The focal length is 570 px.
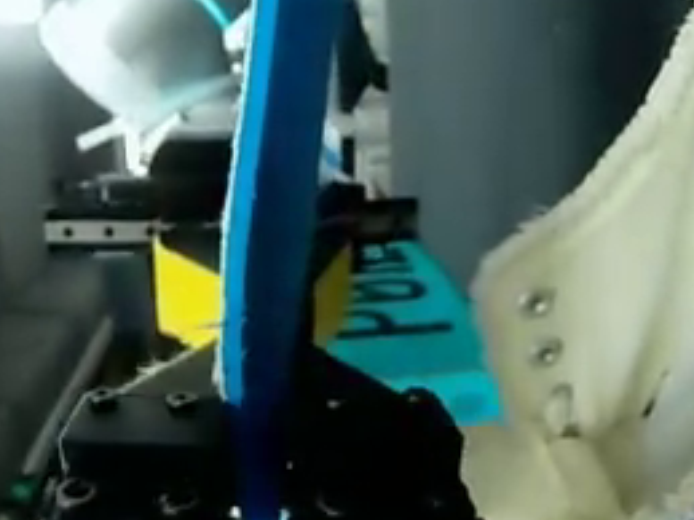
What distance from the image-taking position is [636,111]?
0.668 feet

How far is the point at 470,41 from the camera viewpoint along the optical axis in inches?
14.19

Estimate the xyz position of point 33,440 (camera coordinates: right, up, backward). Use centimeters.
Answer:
(-216.1, -142.2, -352.3)

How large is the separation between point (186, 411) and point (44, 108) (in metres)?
4.963

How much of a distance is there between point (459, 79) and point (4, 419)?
3.998 m

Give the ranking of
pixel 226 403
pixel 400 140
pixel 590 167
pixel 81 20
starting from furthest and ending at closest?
1. pixel 400 140
2. pixel 81 20
3. pixel 590 167
4. pixel 226 403

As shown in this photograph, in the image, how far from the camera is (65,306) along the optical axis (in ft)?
14.367

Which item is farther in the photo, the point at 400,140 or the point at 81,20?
the point at 400,140

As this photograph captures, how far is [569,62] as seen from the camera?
9.69 inches

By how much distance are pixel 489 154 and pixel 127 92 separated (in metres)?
0.233

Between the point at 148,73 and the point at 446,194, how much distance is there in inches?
9.57

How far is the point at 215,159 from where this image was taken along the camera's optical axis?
20.4 cm

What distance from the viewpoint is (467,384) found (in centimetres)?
37.8

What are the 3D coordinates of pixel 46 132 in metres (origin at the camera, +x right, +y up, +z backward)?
(-2.566, 1.026, -4.293)

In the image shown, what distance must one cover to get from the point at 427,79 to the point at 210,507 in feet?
1.406

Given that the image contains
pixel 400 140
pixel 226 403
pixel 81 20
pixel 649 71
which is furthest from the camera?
pixel 400 140

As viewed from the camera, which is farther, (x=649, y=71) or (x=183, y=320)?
(x=649, y=71)

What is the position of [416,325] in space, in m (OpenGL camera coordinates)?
(0.053, -0.050, -0.426)

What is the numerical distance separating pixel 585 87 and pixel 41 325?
4.656 metres

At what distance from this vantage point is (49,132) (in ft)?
14.192

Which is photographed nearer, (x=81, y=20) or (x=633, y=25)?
(x=633, y=25)

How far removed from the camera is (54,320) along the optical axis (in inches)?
165.30

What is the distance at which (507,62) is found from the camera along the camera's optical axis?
0.310 metres
